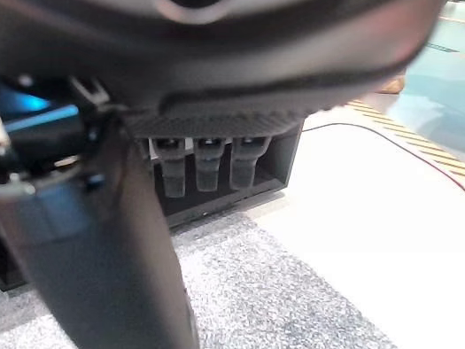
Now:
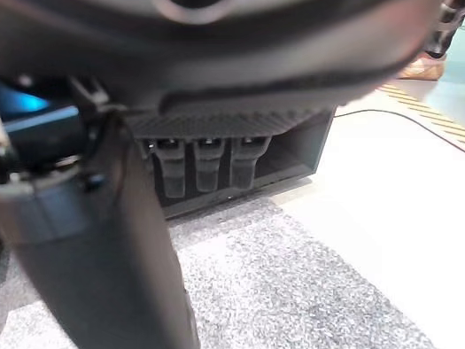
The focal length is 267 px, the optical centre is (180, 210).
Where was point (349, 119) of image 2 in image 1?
[316, 133]
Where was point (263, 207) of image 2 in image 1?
[238, 222]
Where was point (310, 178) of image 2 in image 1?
[283, 192]
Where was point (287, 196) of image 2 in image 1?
[261, 210]
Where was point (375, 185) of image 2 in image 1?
[343, 197]
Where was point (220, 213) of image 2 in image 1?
[196, 230]
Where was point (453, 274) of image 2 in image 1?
[420, 283]
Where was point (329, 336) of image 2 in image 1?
out of view
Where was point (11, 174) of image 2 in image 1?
on the gripper
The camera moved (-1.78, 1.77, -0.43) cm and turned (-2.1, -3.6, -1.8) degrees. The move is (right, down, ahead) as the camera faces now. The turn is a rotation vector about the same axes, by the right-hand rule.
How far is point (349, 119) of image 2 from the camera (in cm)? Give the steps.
In image 1: (316, 133)
Lens distortion: small
Corrected for the turn = (316, 133) rotated by (2.1, 3.6, 1.8) degrees = (342, 124)
Parallax in x = 342 - 349 = -7 px, too small to triangulate
Depth ~ 92.3 cm
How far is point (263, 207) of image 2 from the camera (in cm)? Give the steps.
In image 1: (238, 222)
Lens distortion: small
Corrected for the turn = (238, 222) rotated by (2.1, 3.6, 1.8) degrees = (255, 214)
Parallax in x = 255 - 263 = -8 px, too small to triangulate
Depth ~ 62.8 cm
